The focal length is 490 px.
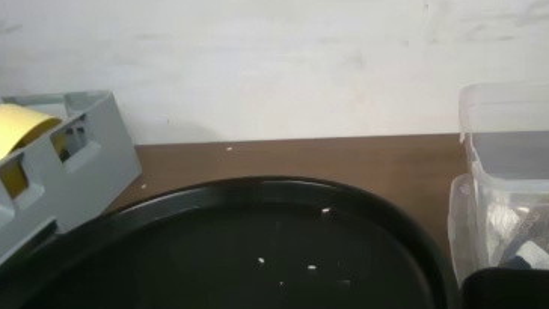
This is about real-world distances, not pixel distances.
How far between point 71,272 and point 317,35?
0.363 metres

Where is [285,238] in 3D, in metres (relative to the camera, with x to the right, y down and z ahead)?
(0.011, 0.076, 0.438)

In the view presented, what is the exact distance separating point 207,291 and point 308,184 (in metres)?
0.152

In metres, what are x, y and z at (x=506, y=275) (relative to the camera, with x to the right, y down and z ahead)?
(0.146, 0.076, 0.288)

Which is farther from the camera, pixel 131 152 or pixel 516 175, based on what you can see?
pixel 131 152

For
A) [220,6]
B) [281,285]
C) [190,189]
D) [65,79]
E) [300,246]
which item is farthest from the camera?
[65,79]

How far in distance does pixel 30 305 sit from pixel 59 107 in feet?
0.950

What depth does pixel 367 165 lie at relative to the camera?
55.1 cm

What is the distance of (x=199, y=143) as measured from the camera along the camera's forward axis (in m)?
0.688

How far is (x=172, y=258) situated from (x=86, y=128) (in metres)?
0.191

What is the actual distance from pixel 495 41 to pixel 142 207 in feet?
1.376

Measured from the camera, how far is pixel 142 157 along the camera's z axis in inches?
26.60

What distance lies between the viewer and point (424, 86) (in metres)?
0.577

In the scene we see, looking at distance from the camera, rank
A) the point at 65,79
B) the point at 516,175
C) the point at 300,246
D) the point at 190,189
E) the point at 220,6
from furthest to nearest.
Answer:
the point at 65,79, the point at 220,6, the point at 190,189, the point at 516,175, the point at 300,246

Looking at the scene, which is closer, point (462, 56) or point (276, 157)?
point (462, 56)

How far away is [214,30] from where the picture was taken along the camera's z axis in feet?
2.029

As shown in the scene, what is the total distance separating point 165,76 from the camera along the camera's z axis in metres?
0.664

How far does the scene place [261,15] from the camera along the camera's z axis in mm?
596

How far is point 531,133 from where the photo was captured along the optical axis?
545 mm

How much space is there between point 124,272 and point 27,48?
0.409 metres

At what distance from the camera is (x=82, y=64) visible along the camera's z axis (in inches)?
27.13

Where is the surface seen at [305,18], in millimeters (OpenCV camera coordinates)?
(38, -157, 582)

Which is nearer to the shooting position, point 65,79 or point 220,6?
point 220,6
